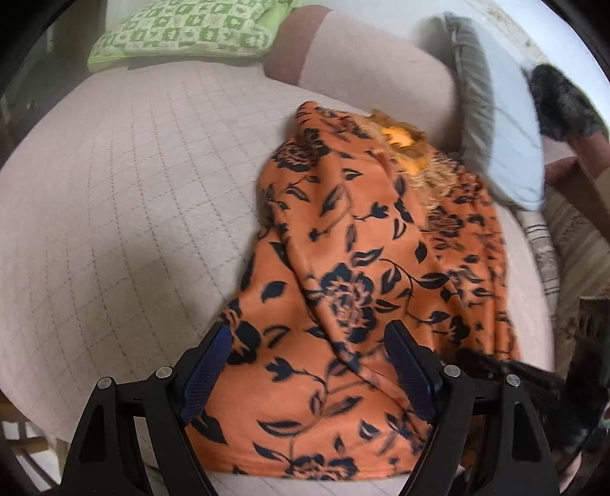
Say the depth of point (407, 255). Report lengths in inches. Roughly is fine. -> approx. 9 inches
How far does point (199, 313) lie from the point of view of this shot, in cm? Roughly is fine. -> approx. 19 centimetres
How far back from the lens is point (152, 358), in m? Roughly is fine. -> approx. 0.16 metres
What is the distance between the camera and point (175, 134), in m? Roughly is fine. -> approx. 0.28 metres
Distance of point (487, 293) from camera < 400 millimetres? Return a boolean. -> true
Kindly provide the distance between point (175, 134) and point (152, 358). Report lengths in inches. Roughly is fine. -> approx. 12 inches
